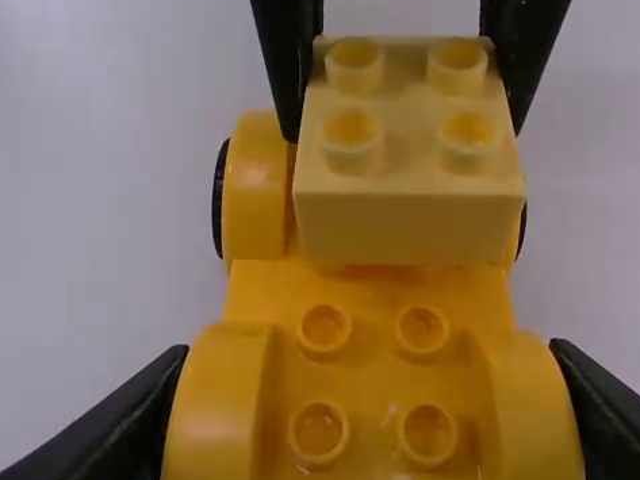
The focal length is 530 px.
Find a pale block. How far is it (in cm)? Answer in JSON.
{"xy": [407, 194], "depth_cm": 7.6}
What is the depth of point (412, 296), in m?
0.091
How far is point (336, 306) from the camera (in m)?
0.087
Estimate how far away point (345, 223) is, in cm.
8.1
